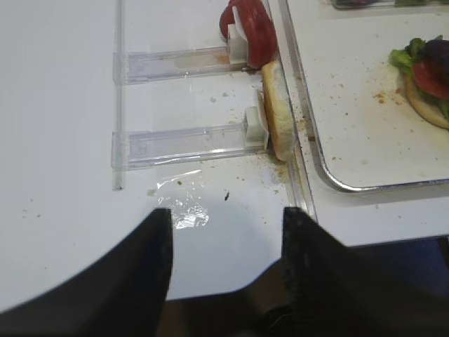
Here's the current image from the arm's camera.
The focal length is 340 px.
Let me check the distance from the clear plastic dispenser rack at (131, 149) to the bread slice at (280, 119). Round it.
6 inches

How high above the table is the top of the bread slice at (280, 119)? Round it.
3 inches

